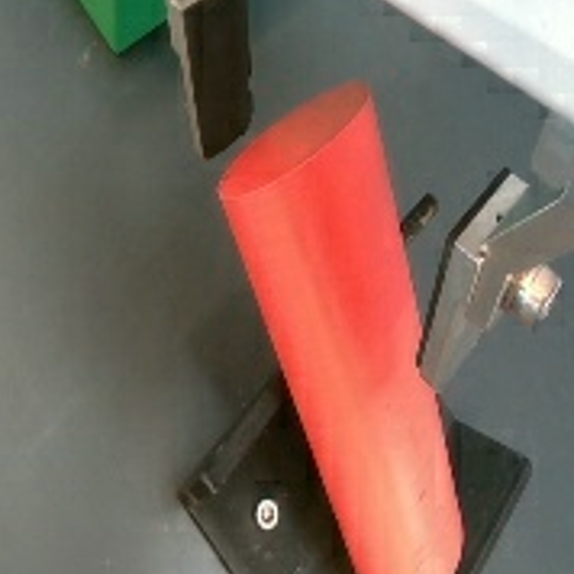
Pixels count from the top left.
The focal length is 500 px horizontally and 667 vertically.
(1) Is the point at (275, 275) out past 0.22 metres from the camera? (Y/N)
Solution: N.
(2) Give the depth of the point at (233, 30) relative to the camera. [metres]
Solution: 0.146 metres.
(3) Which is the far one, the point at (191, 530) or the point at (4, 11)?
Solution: The point at (4, 11).
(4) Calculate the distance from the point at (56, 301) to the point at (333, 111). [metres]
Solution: 0.141 metres.
